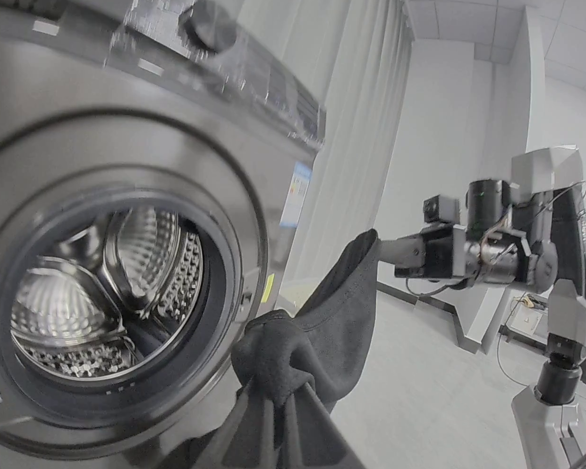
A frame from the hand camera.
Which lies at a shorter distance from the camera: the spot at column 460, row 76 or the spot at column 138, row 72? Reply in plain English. the spot at column 138, row 72
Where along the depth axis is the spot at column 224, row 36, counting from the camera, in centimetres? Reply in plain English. The depth is 20.4 centimetres.
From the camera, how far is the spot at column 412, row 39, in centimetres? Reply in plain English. 226.6 centimetres, roughly.
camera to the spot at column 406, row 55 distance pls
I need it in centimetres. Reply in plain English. Maybe 217.9 centimetres.
